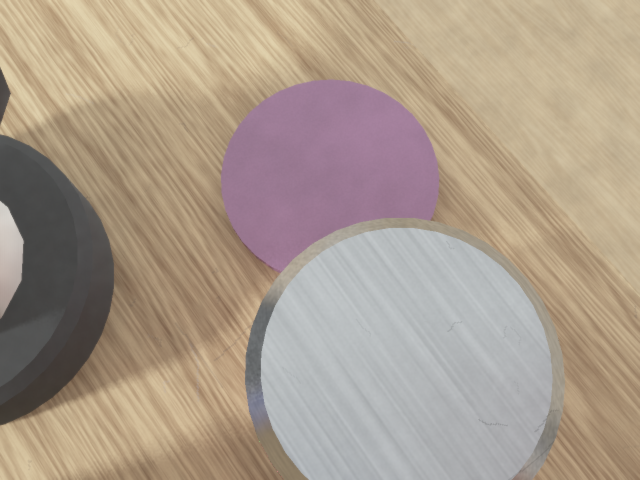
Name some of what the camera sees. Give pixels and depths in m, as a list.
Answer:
- coaster [324,167]: 0.296 m

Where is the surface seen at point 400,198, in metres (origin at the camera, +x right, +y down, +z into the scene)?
(0.032, -0.016, 0.291)

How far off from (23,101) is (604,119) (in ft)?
3.779

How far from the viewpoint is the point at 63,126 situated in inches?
12.08

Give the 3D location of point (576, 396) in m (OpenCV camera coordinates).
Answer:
(0.095, 0.058, 0.272)

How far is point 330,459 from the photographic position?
0.160 m

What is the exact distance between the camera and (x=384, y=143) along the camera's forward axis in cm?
29.9

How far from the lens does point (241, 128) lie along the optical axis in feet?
0.989

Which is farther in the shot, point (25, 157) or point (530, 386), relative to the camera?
point (25, 157)

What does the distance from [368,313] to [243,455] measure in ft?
0.396

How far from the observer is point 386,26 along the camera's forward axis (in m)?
0.320

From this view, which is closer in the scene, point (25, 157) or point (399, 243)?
point (399, 243)

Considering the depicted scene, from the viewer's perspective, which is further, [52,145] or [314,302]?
[52,145]

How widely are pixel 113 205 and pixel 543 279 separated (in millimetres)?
173

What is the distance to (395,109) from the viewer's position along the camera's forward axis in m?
0.303

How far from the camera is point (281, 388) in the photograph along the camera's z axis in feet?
0.542

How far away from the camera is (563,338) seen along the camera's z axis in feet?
0.913

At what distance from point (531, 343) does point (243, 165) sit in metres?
0.160
